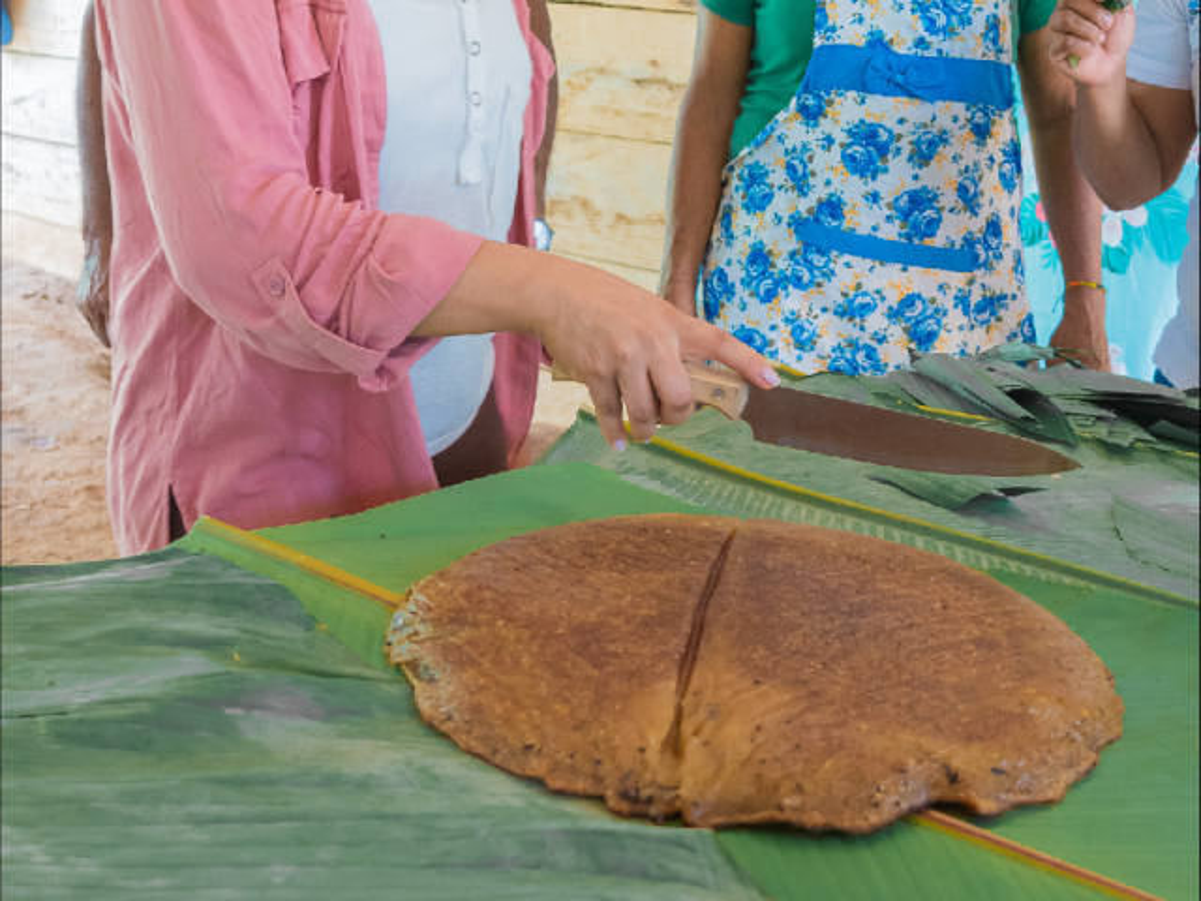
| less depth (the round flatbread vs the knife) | the round flatbread |
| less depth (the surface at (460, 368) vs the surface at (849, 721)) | the surface at (849, 721) |
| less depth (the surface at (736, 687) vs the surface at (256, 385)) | the surface at (736, 687) |
